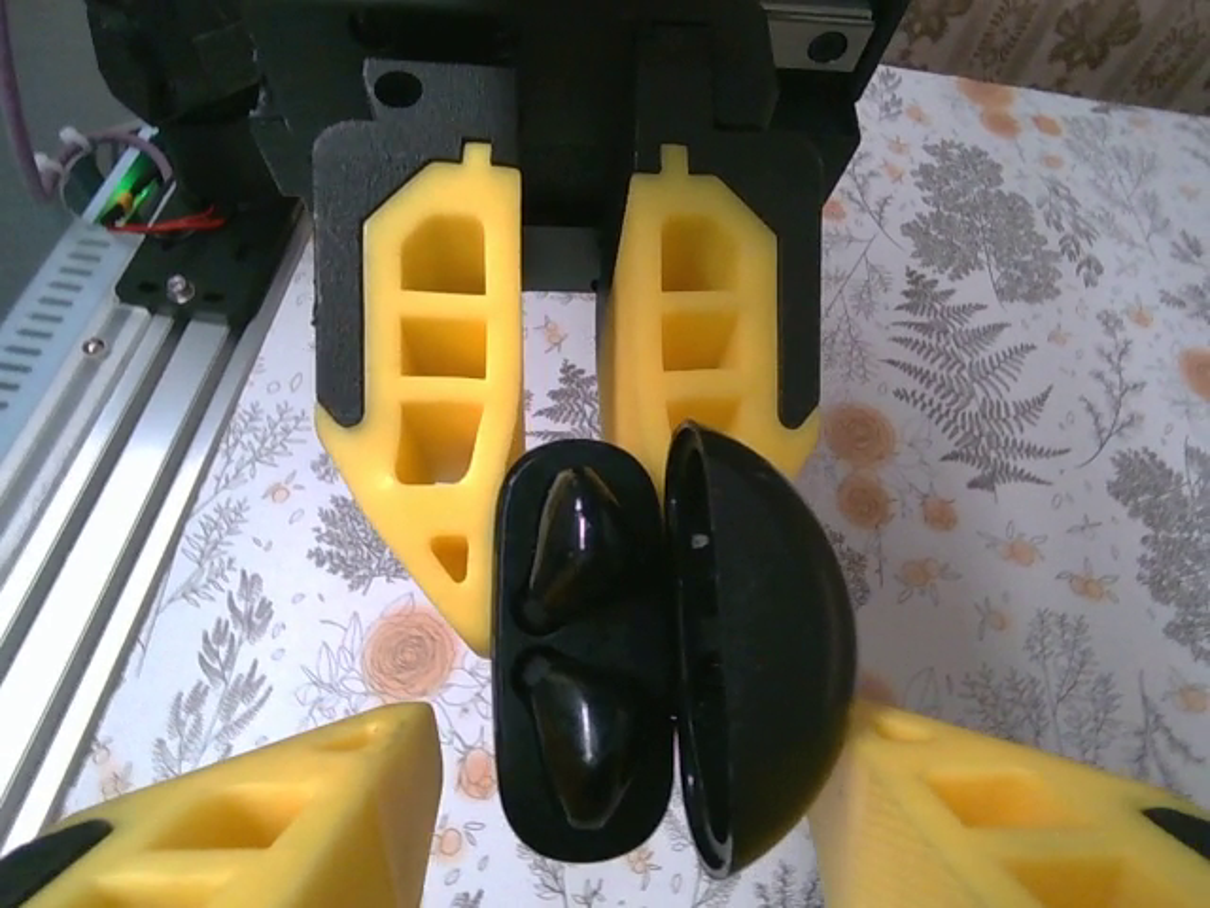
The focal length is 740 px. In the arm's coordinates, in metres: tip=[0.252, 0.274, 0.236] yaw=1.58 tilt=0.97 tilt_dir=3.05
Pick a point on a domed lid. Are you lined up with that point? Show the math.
Domed lid: pixel (755, 644)
Where the gripper would land if lowered vertically: (619, 734)
Offset right in the image ≈ 0.009 m
Offset up in the image ≈ 0.003 m
Image right, in the arm's axes = (cos(yaw), sin(yaw)) = (cos(1.58), sin(1.58)) = (-0.009, 1.000)
Image up, in the arm's axes = (-sin(yaw), cos(yaw)) = (-1.000, -0.009)
Move = offset right × image right + offset up × image up = 0.009 × (-0.009, 1.000) + 0.003 × (-1.000, -0.009) = (-0.003, 0.009) m
New position = tip + move = (0.252, 0.274) + (-0.003, 0.009) = (0.249, 0.283) m
Distance to move = √((-0.003)² + 0.009²) = 0.009 m
Lined up (within 0.02 m)? 0.009 < 0.02, so yes
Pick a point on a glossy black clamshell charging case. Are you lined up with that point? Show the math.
Glossy black clamshell charging case: pixel (575, 838)
Where the gripper would land if lowered vertically: (619, 734)
Offset right in the image ≈ -0.007 m
Offset up in the image ≈ -0.013 m
Image right, in the arm's axes = (cos(yaw), sin(yaw)) = (cos(1.58), sin(1.58)) = (-0.009, 1.000)
Image up, in the arm's axes = (-sin(yaw), cos(yaw)) = (-1.000, -0.009)
Move = offset right × image right + offset up × image up = -0.007 × (-0.009, 1.000) + (-0.013) × (-1.000, -0.009) = (0.013, -0.007) m
New position = tip + move = (0.252, 0.274) + (0.013, -0.007) = (0.265, 0.267) m
Distance to move = √(0.013² + (-0.007)²) = 0.015 m
Lined up (within 0.02 m)? 0.015 < 0.02, so yes
